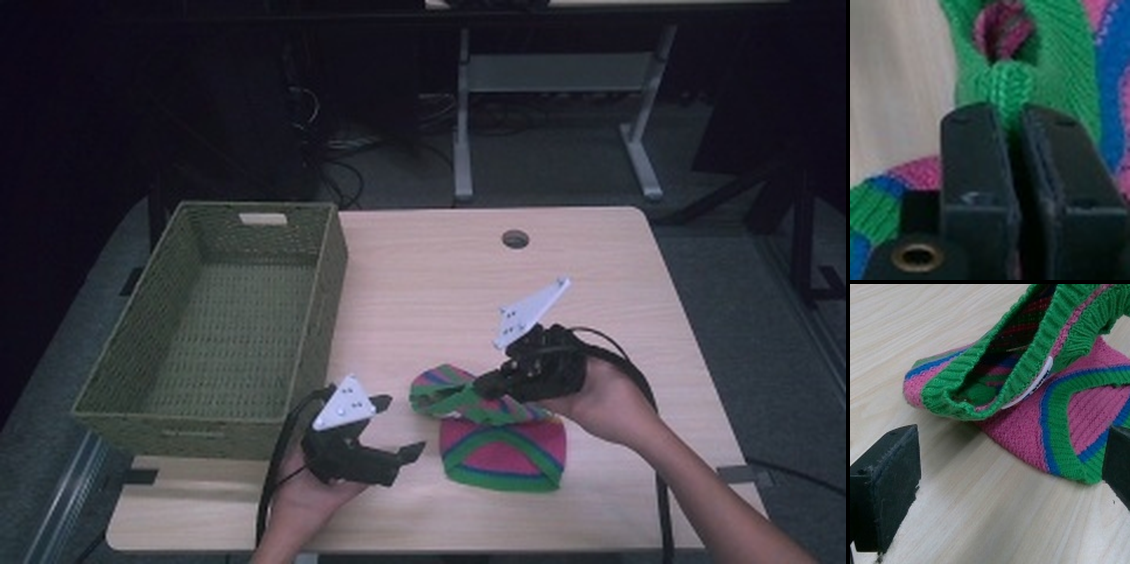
(1) Work out whether the surface at (915, 208) or the surface at (854, 71) is the more distant one.
Solution: The surface at (854, 71)
(2) Given 0.1 meters, is the surface at (1125, 51) nearer the camera than that? (Y/N)
Solution: N
(3) Let me know the depth of the surface at (974, 118). A rough figure will do.
Solution: 0.10 meters
(4) How far back from the lens is the surface at (1067, 10)? A rough figure will do.
Solution: 0.18 meters
(5) Please give distance of the surface at (854, 71) from the surface at (970, 120). A rough figure will do.
Solution: 0.16 meters
(6) how far the surface at (974, 118) from the surface at (918, 33)
A rough figure will do.
Solution: 0.16 meters
